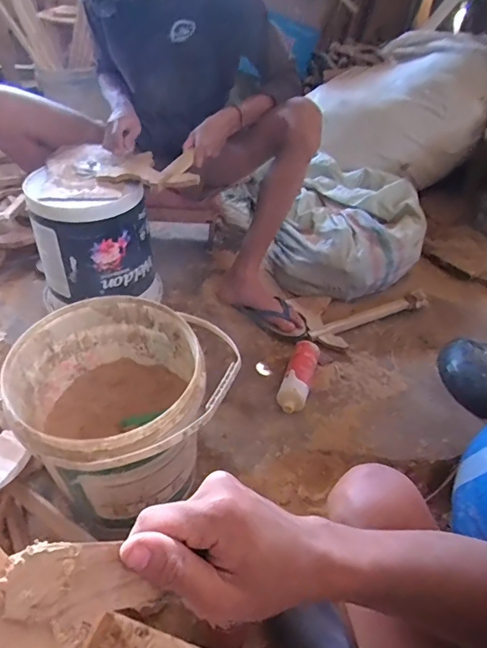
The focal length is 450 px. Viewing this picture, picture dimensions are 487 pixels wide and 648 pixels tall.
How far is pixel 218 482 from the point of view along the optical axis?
0.925ft

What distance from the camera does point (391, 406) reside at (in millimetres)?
1060

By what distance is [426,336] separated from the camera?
1263 mm

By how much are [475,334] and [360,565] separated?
46.26 inches

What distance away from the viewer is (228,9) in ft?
3.356

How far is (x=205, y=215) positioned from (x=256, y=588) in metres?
1.186

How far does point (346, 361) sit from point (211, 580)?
0.943m

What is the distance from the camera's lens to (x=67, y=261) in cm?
103.7

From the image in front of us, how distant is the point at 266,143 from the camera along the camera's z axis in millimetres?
1138

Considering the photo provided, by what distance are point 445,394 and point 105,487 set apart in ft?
2.627

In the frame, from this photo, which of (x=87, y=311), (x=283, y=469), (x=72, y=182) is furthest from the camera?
(x=72, y=182)

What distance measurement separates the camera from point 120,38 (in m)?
1.064

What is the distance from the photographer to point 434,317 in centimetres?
130.0

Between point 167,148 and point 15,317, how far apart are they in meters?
0.620

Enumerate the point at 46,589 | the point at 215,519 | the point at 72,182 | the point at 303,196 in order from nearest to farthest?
the point at 46,589 → the point at 215,519 → the point at 72,182 → the point at 303,196

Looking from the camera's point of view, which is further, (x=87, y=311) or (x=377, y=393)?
(x=377, y=393)

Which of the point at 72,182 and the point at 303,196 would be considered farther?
the point at 303,196

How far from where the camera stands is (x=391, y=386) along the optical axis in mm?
1090

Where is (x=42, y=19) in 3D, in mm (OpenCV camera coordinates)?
(-788, -1192, 1748)

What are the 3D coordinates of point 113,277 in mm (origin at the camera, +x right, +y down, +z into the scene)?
(-316, -113, 1091)

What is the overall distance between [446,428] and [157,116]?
1052mm

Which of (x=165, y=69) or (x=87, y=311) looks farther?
(x=165, y=69)

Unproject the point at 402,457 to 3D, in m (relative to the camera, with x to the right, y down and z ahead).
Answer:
(0.351, 0.295, 0.988)
